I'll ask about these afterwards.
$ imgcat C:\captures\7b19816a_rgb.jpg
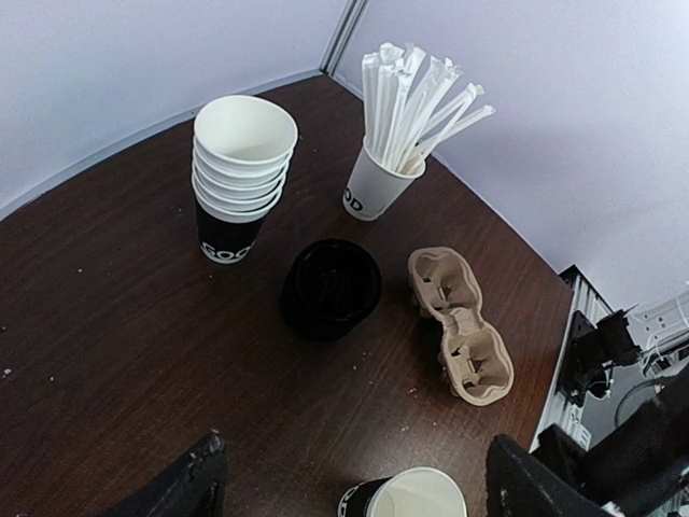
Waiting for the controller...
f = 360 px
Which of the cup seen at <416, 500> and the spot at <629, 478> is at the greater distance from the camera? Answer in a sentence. As for the cup seen at <416, 500> and the spot at <629, 478>, the farther away is the cup seen at <416, 500>.
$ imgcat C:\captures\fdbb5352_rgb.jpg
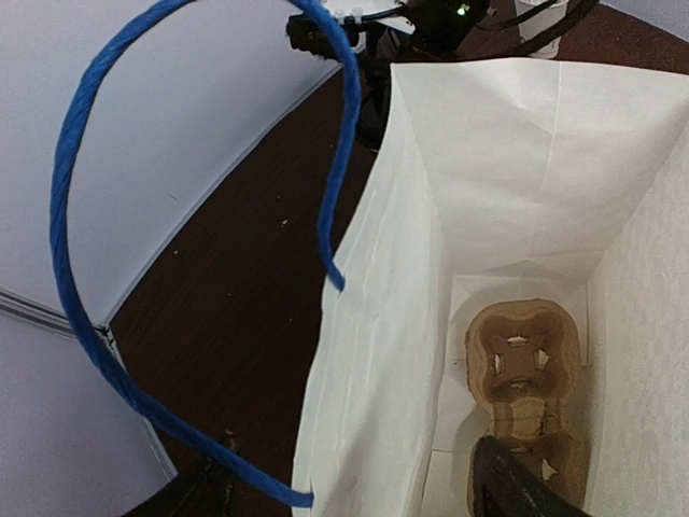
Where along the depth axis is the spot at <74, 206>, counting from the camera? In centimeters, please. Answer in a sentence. The camera is separated from the spot at <74, 206> by 44.2 centimeters.
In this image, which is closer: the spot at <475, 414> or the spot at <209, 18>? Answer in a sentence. Of the spot at <475, 414> and the spot at <209, 18>, the shallower in depth is the spot at <475, 414>.
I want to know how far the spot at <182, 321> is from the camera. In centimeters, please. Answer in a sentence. The spot at <182, 321> lies at roughly 50.0 centimeters from the camera.
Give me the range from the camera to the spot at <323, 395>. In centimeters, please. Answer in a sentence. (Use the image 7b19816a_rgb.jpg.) Relative to the camera, the spot at <323, 395> sits at a depth of 36.8 centimeters.
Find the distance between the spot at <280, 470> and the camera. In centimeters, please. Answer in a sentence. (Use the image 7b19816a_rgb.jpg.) From where the picture was taken, the spot at <280, 470> is about 31.0 centimeters away.
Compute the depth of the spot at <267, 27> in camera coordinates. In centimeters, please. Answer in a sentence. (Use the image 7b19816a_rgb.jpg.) Seen from the camera, the spot at <267, 27> lies at a depth of 50.7 centimeters.
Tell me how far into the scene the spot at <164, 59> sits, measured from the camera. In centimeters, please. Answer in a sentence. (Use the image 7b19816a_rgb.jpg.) The z-distance from the camera to the spot at <164, 59> is 39.5 centimeters.
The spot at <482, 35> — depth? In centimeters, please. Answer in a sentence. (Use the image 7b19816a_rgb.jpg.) The distance from the camera to the spot at <482, 35> is 54.0 centimeters.
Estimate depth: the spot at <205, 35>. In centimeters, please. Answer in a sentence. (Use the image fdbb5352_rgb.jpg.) The spot at <205, 35> sits 43.3 centimeters from the camera.
